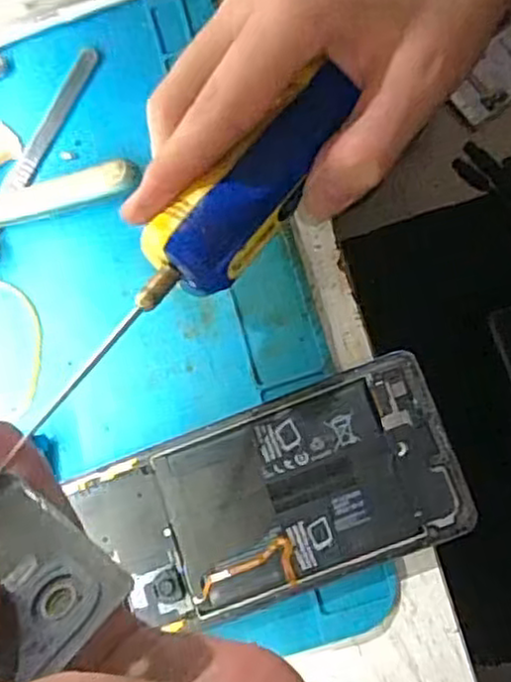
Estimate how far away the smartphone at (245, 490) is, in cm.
27.6
